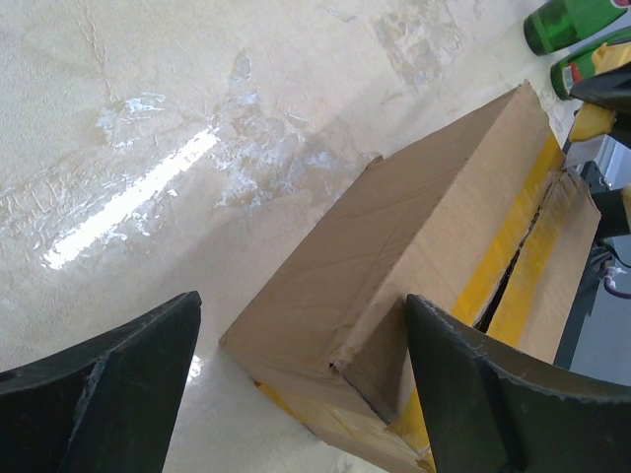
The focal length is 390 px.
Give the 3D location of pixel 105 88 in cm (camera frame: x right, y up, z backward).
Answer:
(-12.8, 9.0, -22.6)

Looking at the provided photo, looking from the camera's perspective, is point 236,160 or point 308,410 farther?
point 236,160

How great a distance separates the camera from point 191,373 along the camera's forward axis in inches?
9.09

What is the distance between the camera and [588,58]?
1.697 ft

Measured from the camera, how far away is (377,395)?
13.4 cm

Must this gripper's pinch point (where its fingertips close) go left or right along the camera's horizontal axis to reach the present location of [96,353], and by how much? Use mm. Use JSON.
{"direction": "left", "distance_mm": 44}

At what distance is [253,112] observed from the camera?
0.279 metres

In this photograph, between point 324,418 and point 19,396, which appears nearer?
point 19,396

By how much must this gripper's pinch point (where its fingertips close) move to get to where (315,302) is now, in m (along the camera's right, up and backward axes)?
(0.005, -0.004, -0.030)

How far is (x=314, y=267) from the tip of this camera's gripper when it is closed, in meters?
0.070

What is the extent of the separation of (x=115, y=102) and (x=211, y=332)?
15.1 centimetres

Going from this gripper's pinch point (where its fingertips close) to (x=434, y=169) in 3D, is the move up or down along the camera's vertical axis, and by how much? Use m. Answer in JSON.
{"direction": "up", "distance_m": 0.062}

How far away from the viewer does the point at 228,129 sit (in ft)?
0.873

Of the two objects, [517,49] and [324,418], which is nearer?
[324,418]

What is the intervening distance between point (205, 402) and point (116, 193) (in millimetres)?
136

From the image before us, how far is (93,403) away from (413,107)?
0.370m

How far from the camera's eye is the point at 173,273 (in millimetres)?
233

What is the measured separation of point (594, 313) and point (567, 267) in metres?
0.388

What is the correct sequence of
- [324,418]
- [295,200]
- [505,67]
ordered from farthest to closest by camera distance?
1. [505,67]
2. [295,200]
3. [324,418]

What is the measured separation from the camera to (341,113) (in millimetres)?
326

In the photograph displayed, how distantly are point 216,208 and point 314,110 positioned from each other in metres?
0.119

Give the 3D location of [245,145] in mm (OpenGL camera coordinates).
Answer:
(-54, 67, -272)

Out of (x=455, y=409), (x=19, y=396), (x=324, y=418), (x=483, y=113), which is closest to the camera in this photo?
(x=19, y=396)

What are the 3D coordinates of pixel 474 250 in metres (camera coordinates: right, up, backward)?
(0.070, -0.005, -0.176)

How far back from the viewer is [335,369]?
0.129 metres

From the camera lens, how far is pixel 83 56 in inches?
8.73

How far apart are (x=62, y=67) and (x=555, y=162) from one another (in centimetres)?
29.1
